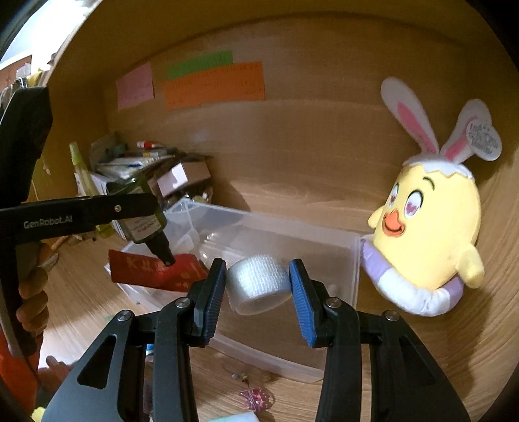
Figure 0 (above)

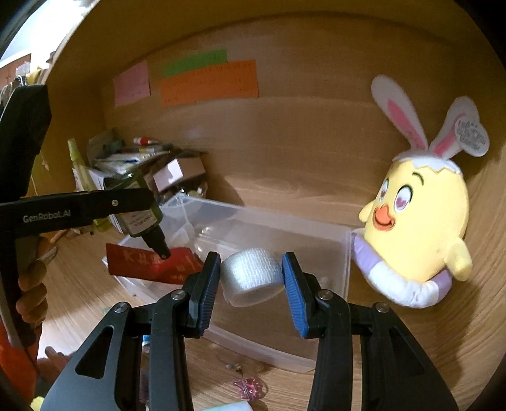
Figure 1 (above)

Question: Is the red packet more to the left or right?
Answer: Left

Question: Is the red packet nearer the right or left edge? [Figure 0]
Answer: Left

